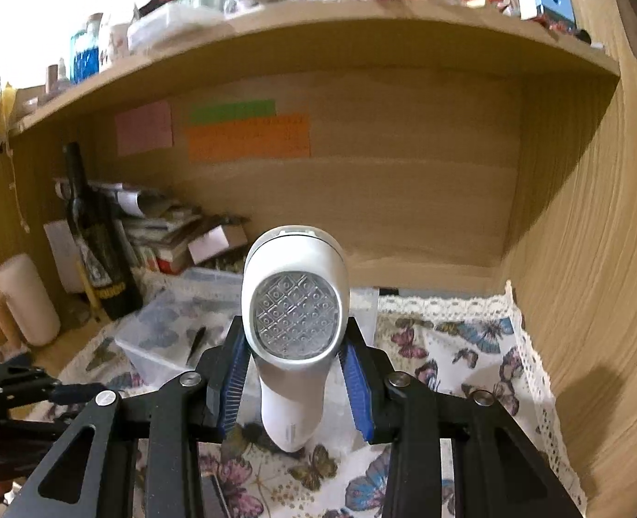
what is distance of the spot at pixel (81, 144) to the camera
Around 40.3 cm

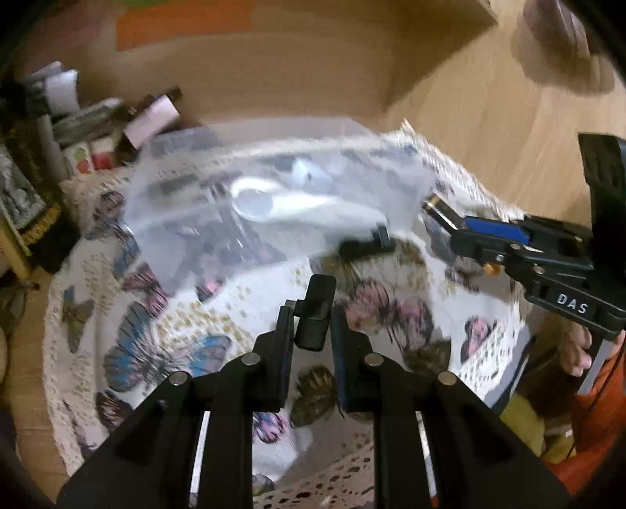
what is distance of the spot at pixel (476, 121) to the camera
Around 29.3 cm

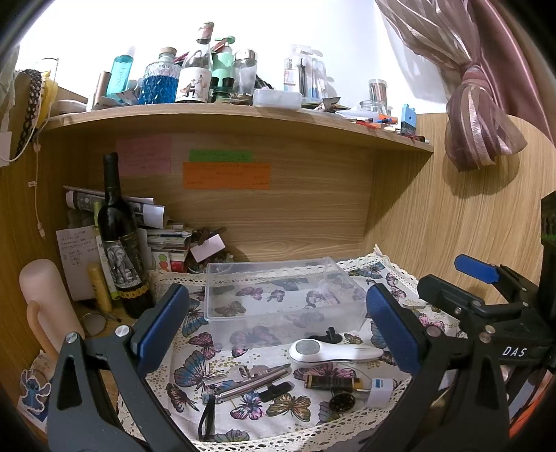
what is distance of the spot at pixel (241, 187) to the camera
Around 49.0 cm

